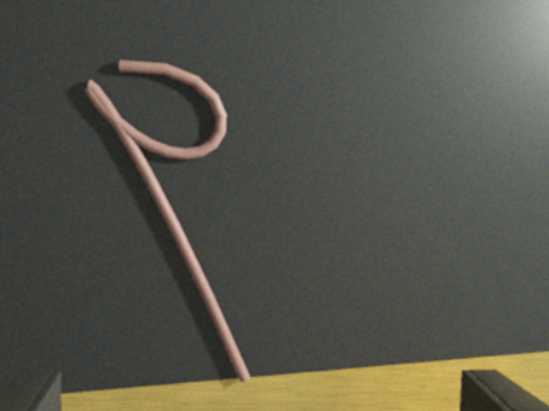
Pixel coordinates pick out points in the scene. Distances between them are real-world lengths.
If I drew a straight line from the point at (6,336) to the point at (256,133), how long would it be?
0.193 m
What's the camera depth reading for the point at (342,87)?
0.340 m
Estimate how far from the lens the point at (183,163) is.
0.336 m
Estimate depth: the point at (256,133).
0.338 m
Range to the point at (548,259)?
0.371 m
